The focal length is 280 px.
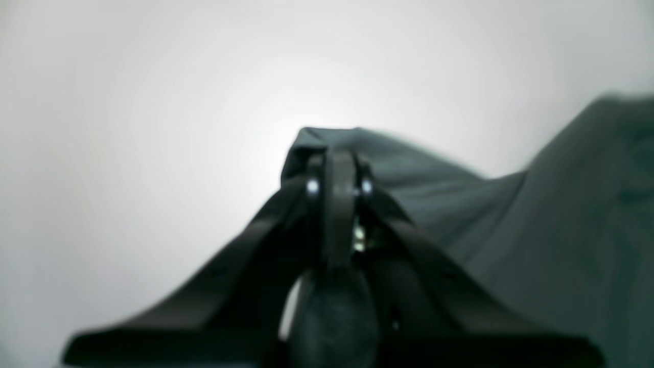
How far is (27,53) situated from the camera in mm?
221

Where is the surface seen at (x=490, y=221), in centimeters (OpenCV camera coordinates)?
(10.5, 2.3, 18.4)

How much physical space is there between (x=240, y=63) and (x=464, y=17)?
0.183 metres

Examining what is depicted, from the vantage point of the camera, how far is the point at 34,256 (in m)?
0.193

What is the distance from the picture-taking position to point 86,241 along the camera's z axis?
0.639 feet

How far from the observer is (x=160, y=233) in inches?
7.66

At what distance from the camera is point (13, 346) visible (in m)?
0.181

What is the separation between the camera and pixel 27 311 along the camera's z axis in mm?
186

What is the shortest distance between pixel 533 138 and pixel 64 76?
0.363 m

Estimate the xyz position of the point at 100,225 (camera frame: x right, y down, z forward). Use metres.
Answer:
(-0.166, 0.027, 0.196)

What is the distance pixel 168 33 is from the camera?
22.2cm

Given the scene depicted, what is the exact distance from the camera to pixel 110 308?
186 millimetres

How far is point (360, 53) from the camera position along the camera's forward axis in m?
0.217

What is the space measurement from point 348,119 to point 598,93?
192mm

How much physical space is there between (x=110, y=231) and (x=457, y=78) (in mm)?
278

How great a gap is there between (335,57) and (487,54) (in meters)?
0.118

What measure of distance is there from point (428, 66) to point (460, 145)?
67 millimetres

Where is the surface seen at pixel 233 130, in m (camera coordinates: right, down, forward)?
(-0.073, -0.042, 0.206)
